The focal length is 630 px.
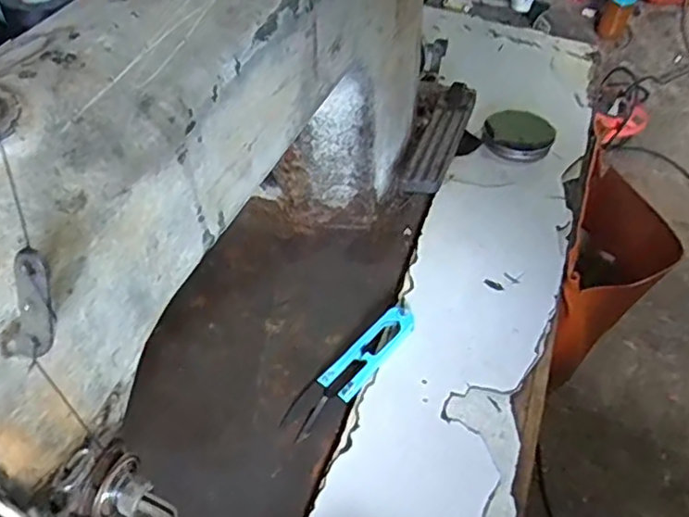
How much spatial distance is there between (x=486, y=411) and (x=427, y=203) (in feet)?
0.536

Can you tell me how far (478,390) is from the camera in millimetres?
368

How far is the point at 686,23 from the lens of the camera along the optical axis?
219.5cm

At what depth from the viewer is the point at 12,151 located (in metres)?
0.142

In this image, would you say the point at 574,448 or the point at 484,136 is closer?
the point at 484,136

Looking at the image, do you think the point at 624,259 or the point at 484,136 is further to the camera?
the point at 624,259

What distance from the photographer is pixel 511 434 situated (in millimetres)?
351

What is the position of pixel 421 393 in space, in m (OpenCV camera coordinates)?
(0.044, 0.077, 0.364)

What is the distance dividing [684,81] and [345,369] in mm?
1975

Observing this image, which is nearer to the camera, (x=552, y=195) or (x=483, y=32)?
(x=552, y=195)

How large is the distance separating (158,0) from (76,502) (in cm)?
15.8

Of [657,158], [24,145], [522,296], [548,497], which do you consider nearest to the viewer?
[24,145]

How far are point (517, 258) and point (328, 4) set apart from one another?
0.794ft

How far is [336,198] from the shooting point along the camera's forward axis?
0.428 m

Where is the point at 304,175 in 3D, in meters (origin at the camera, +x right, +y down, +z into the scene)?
(-0.026, -0.054, 0.408)

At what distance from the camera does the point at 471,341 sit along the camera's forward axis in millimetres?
389

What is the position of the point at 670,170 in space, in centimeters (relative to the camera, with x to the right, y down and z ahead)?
(85.0, -23.2, 170.9)

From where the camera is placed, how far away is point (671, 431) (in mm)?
1205

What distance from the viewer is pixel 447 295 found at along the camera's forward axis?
40.7 cm

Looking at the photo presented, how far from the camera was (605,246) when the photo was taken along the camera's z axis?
0.569 metres

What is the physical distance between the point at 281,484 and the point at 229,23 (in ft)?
0.753

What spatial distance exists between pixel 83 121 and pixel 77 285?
0.042m

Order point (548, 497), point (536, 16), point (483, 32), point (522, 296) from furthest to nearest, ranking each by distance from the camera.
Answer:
point (536, 16) → point (548, 497) → point (483, 32) → point (522, 296)
